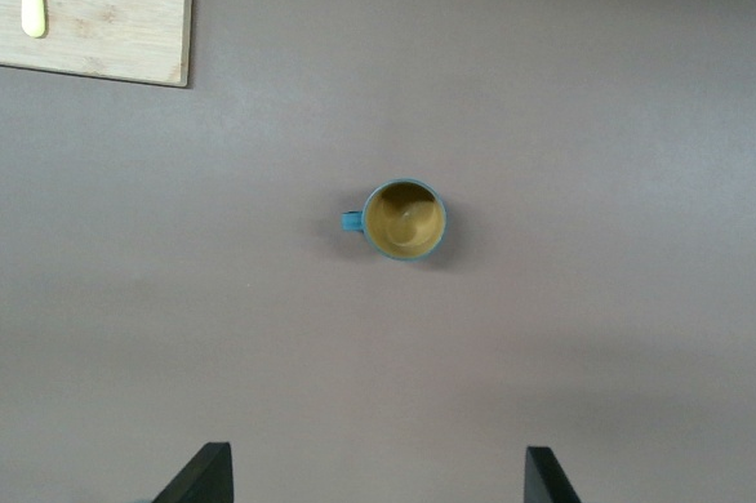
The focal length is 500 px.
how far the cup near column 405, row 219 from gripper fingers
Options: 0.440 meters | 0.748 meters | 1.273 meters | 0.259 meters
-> 0.440 meters
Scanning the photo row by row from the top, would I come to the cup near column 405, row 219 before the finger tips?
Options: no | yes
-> yes
